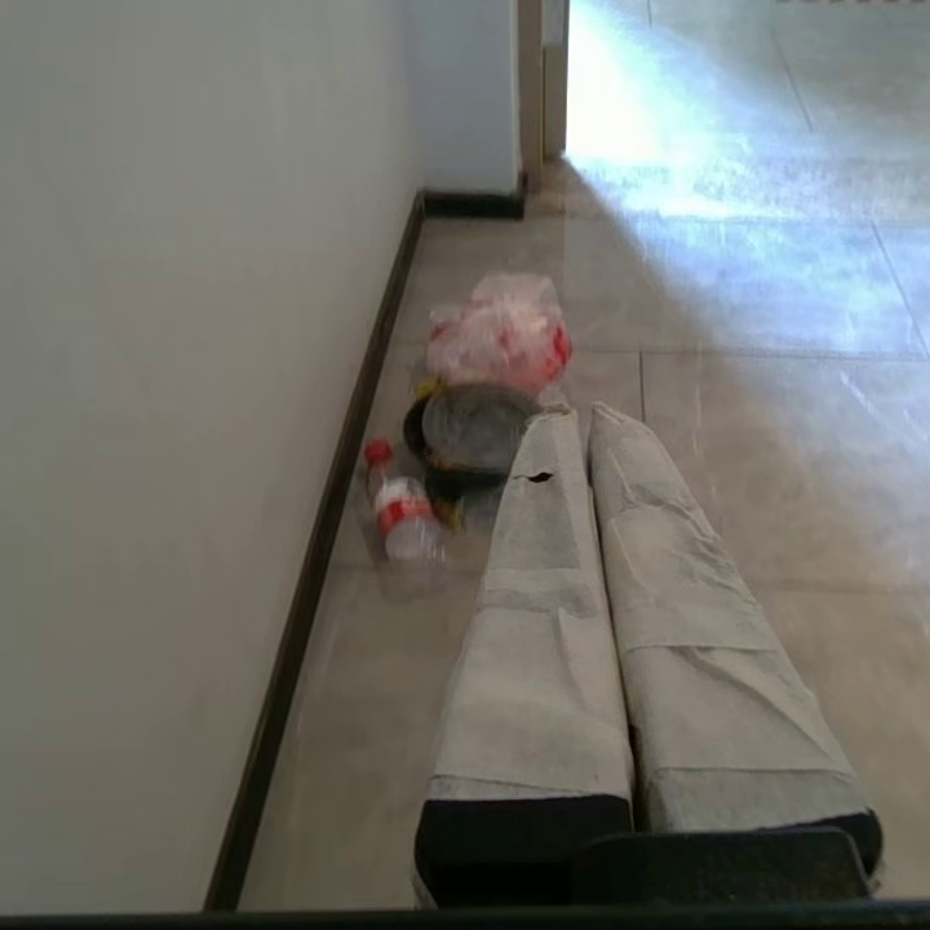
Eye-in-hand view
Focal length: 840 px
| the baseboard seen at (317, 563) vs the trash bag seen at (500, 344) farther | trash bag |
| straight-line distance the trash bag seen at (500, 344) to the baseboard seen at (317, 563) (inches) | 14.3 |
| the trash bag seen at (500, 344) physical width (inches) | 7.2 |
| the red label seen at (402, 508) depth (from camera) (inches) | 36.8 |
